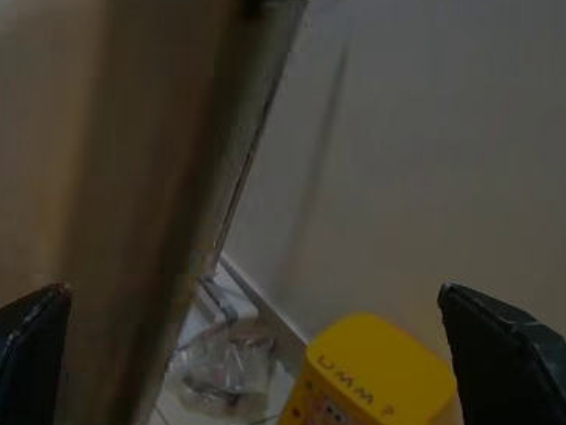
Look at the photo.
larger camera distance the yellow box near [362, 396] or the spot at pixel [28, 381]: The yellow box near [362, 396]
the spot at pixel [559, 42]/the spot at pixel [223, 325] closer to camera: The spot at pixel [559, 42]
extra camera distance the spot at pixel [316, 421] compared to the spot at pixel [53, 374]: 0.897m
the spot at pixel [233, 317] distance from lens: 1.218m
viewer distance to the spot at pixel [339, 368]: 0.982m
the spot at pixel [53, 374] ↔ the yellow box near [362, 396] distance: 0.904m
